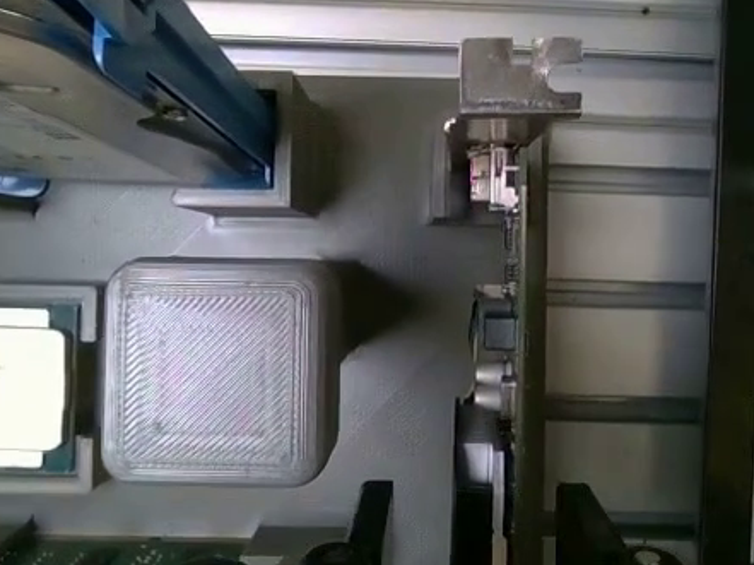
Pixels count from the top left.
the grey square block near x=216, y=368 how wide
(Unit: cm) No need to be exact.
3 cm
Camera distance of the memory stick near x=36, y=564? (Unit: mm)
201 mm
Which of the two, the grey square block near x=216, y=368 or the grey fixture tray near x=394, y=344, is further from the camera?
the grey fixture tray
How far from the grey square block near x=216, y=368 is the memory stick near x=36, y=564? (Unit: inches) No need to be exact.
7 in
